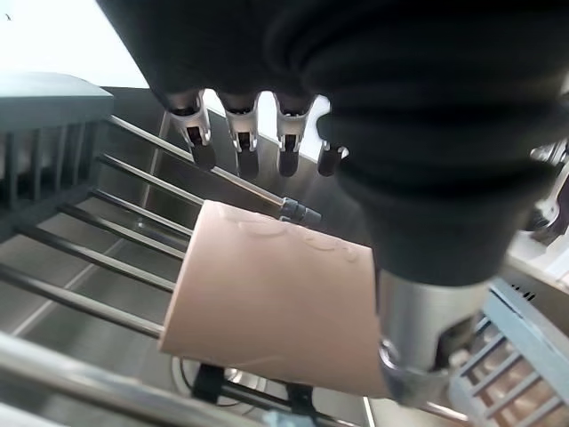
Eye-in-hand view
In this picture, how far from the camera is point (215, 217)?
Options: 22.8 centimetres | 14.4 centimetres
14.4 centimetres
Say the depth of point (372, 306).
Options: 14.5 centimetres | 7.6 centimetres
14.5 centimetres
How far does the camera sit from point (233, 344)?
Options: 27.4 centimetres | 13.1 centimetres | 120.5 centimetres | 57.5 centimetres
13.1 centimetres
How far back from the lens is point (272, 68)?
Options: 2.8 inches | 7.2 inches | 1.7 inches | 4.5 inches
2.8 inches
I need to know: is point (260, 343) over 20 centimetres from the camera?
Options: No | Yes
No
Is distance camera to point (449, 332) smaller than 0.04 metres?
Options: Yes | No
No
